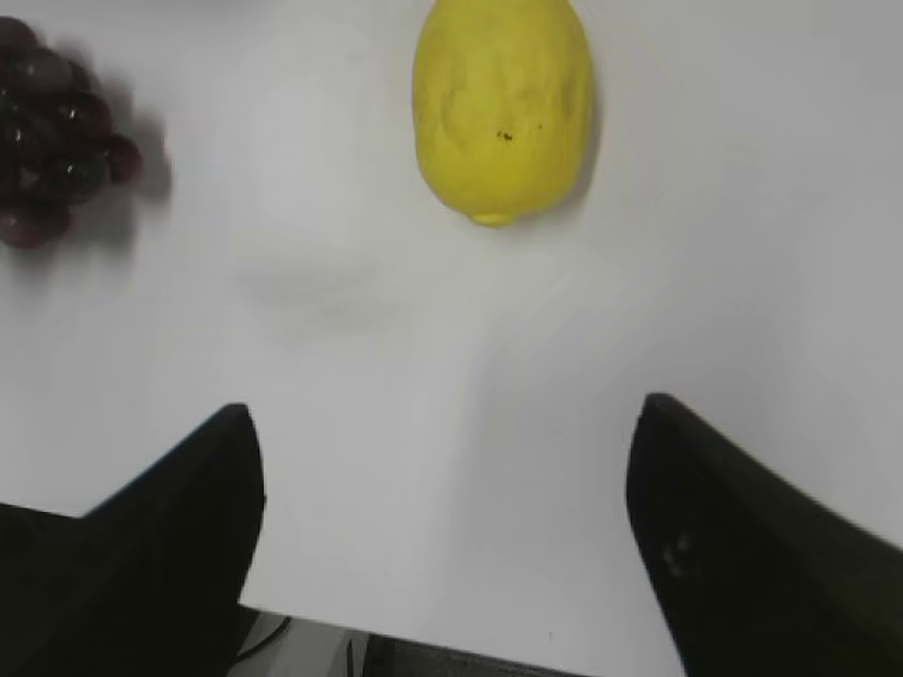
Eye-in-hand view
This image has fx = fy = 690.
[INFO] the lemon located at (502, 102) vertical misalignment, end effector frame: up by 0.043 m
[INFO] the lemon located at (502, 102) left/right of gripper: right
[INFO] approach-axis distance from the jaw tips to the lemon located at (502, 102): 0.131 m
